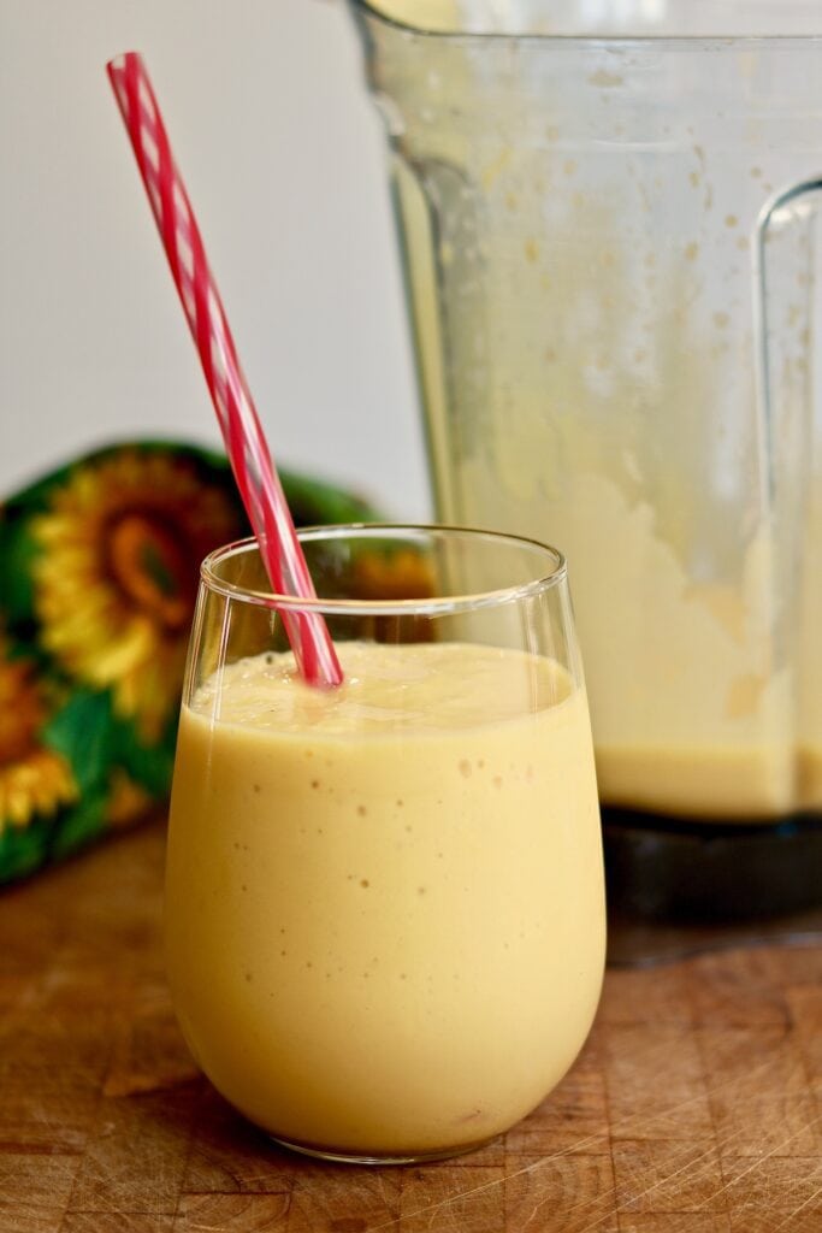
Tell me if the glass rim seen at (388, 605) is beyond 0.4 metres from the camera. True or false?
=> True.
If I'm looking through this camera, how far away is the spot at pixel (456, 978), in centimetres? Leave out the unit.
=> 49
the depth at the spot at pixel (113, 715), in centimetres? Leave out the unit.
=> 70
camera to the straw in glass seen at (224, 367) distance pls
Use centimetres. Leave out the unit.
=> 51
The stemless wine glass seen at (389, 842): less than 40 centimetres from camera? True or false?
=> False.
